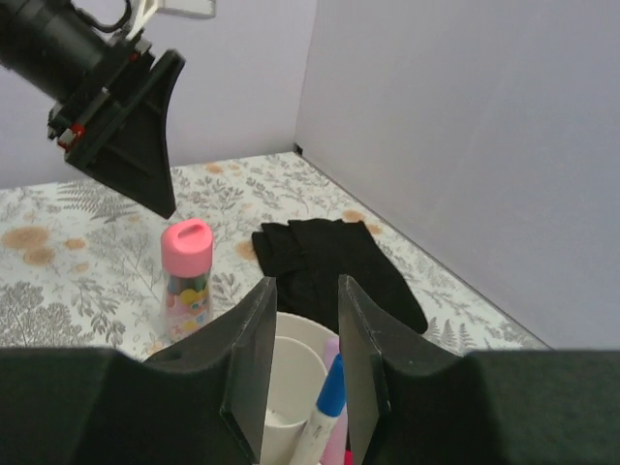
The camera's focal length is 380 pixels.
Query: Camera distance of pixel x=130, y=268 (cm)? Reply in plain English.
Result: The camera is 44.0cm from pixel x=130, y=268.
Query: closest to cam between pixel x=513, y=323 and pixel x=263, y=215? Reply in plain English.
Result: I'd say pixel x=513, y=323.
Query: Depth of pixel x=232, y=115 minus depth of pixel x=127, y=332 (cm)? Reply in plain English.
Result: The gap is 33.9cm.
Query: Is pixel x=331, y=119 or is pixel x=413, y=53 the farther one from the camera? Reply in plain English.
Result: Pixel x=331, y=119 is the more distant one.
